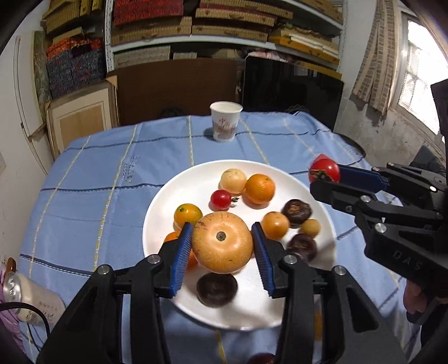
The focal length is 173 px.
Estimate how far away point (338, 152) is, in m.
0.417
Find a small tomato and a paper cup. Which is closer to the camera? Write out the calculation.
Small tomato: pixel (221, 200), depth ≈ 23.8 cm
Paper cup: pixel (226, 120), depth ≈ 35.7 cm
Comparison: 23.8 < 35.7
Closer to the camera: small tomato
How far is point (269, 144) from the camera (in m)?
0.411
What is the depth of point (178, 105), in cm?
104.7
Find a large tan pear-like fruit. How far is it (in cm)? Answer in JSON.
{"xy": [223, 242], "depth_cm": 10.2}
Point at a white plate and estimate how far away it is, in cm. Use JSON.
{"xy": [165, 213], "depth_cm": 21.9}
